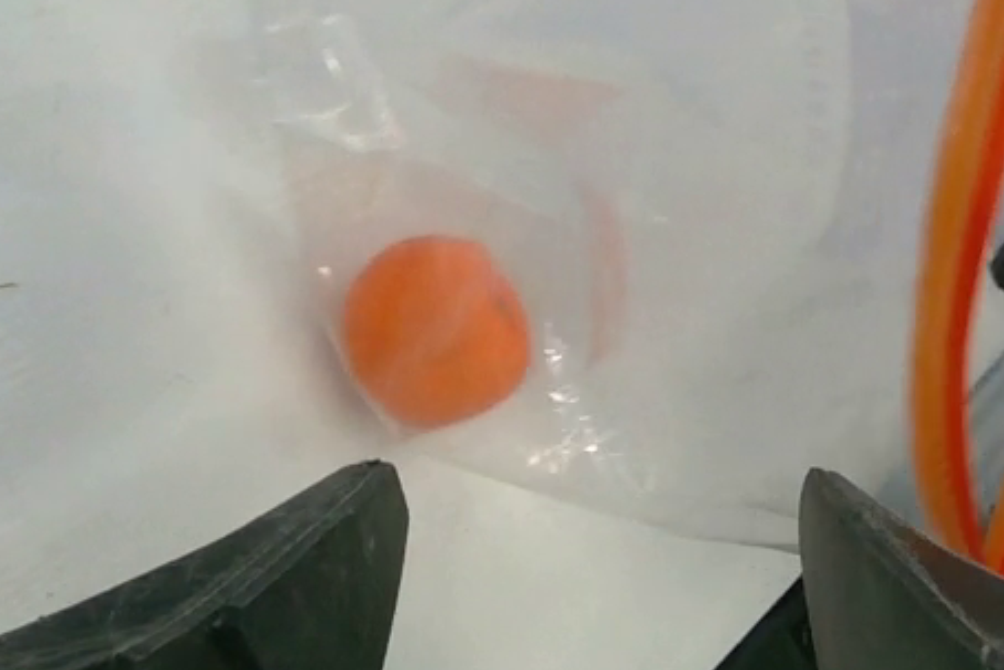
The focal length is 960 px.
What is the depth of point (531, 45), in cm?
46.4
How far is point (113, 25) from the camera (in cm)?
34.3
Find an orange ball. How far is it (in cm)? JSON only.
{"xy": [436, 328], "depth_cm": 34.3}
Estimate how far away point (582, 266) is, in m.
0.47
